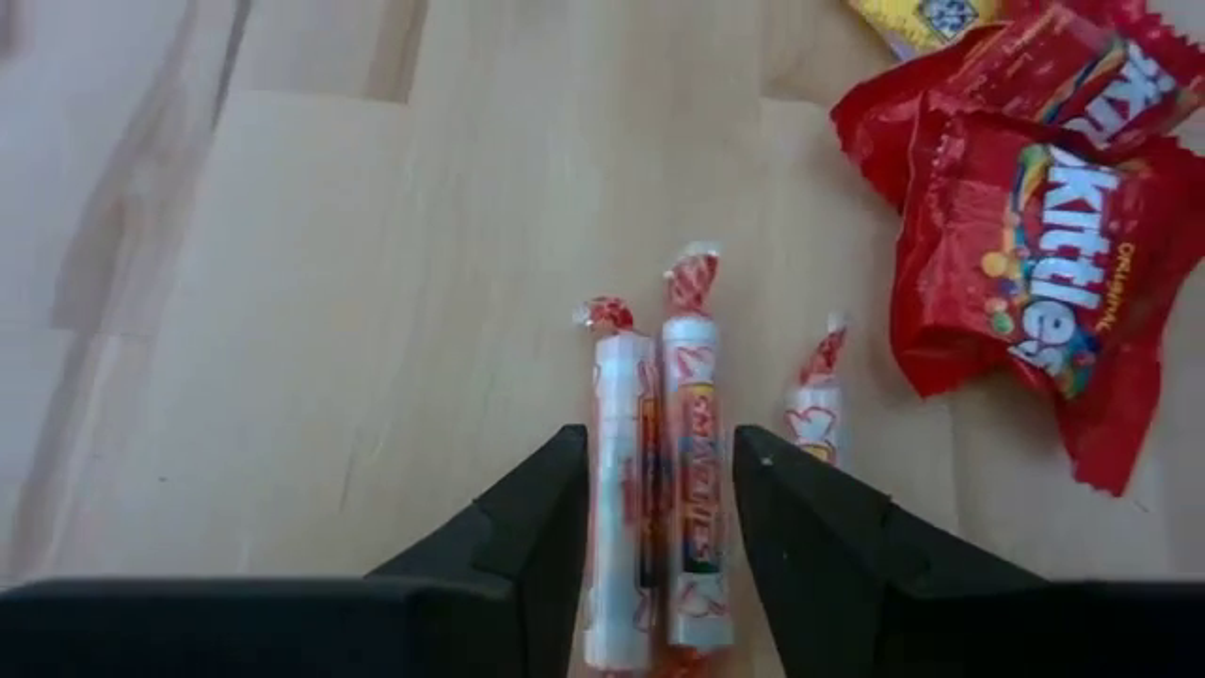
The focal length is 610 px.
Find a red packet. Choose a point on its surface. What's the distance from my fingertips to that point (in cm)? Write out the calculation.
Where the fingertips would meet: pixel (664, 451), depth ≈ 11.0 cm
Red packet: pixel (1051, 242), depth ≈ 12.6 cm
Ahead = object depth - fingertip depth = 12.6 - 11.0 = 1.6 cm
Right of the fingertips ≈ 8.3 cm
Down from the fingertips ≈ -4.1 cm
Total distance = √(ahead² + right² + down²) = √(1.6² + 8.3² + (-4.1)²) = 9.4 cm
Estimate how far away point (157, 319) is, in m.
0.130
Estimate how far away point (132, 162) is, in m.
0.139
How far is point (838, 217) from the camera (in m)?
0.146
